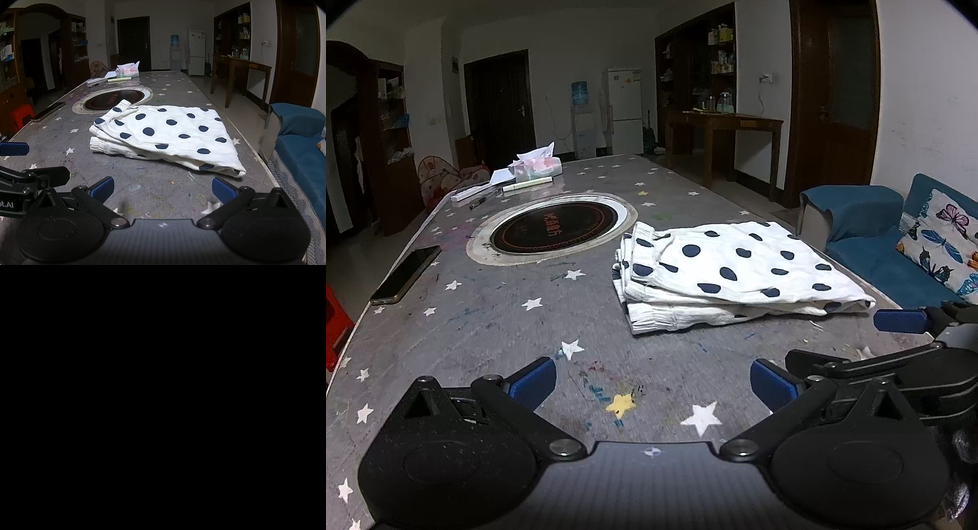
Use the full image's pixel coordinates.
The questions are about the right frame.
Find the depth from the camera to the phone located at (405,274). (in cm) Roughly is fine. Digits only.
37
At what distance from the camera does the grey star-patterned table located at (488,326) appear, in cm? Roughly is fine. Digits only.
28
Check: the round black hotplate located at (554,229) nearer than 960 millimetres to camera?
Yes
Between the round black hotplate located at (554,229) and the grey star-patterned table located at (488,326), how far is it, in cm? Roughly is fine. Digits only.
25
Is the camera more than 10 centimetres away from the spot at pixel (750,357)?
Yes
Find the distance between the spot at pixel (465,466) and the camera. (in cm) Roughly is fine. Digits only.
5
